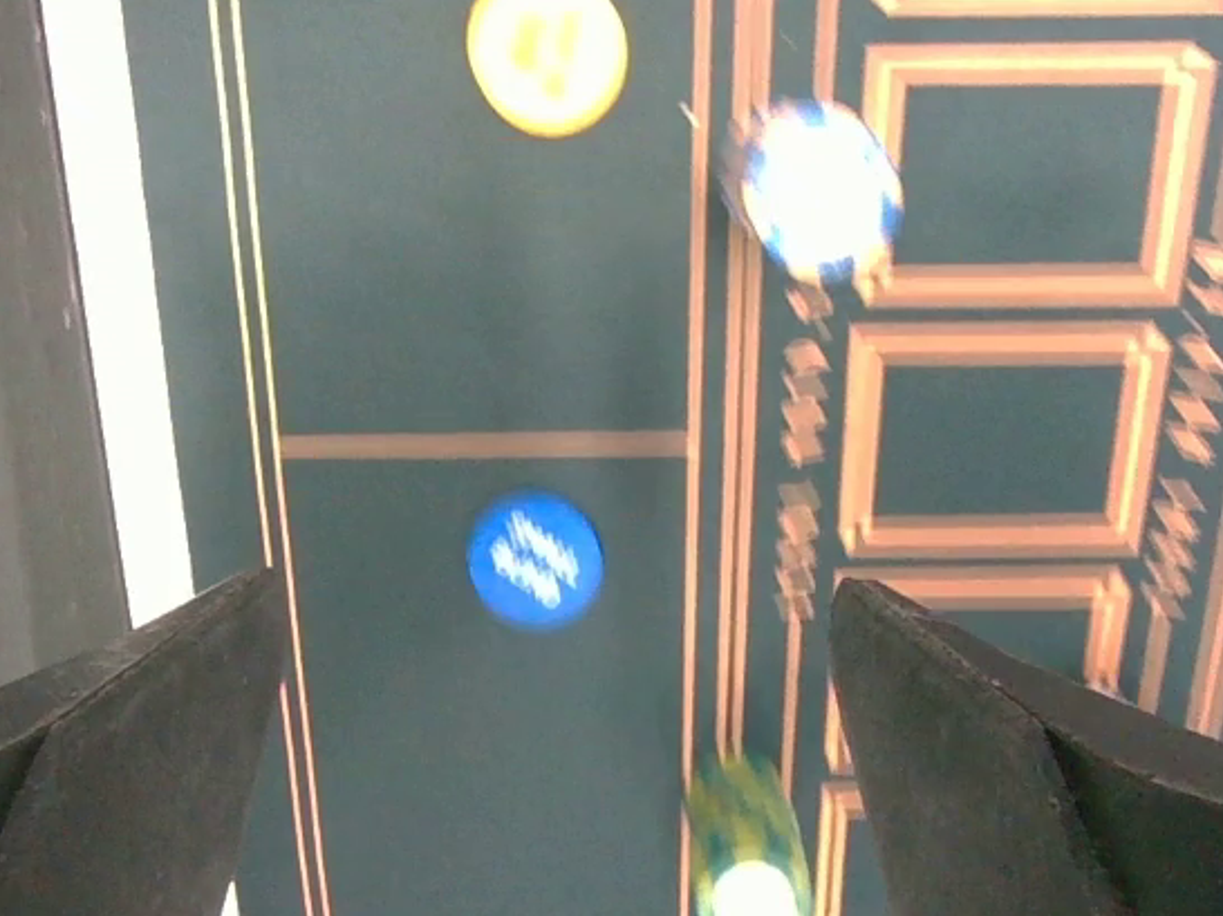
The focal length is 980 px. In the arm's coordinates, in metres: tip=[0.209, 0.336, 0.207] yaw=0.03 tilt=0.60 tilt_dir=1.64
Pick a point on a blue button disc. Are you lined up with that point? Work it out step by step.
Blue button disc: pixel (531, 538)
Spot straight below the gripper: (576, 370)
Error right in the picture ≈ -0.016 m
Error up in the picture ≈ -0.062 m
Picture right, in the arm's axes = (cos(yaw), sin(yaw)) = (cos(0.03), sin(0.03)) = (1.000, 0.030)
Picture up, in the arm's axes = (-sin(yaw), cos(yaw)) = (-0.030, 1.000)
Move = error right × picture right + error up × picture up = -0.016 × (1.000, 0.030) + (-0.062) × (-0.030, 1.000) = (-0.014, -0.062) m
Goal = tip + move = (0.209, 0.336) + (-0.014, -0.062) = (0.195, 0.274) m
Distance to move = √((-0.014)² + (-0.062)²) = 0.064 m
Lined up (within 0.02 m)? 0.064 ≥ 0.02, so no
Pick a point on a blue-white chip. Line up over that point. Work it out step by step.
Blue-white chip: pixel (816, 198)
Spot straight below the gripper: (576, 370)
Error right in the picture ≈ 0.066 m
Error up in the picture ≈ 0.059 m
Picture right, in the arm's axes = (cos(yaw), sin(yaw)) = (cos(0.03), sin(0.03)) = (1.000, 0.030)
Picture up, in the arm's axes = (-sin(yaw), cos(yaw)) = (-0.030, 1.000)
Move = error right × picture right + error up × picture up = 0.066 × (1.000, 0.030) + 0.059 × (-0.030, 1.000) = (0.064, 0.061) m
Goal = tip + move = (0.209, 0.336) + (0.064, 0.061) = (0.273, 0.397) m
Distance to move = √(0.064² + 0.061²) = 0.088 m
Lined up already (within 0.02 m)? 0.088 ≥ 0.02, so no
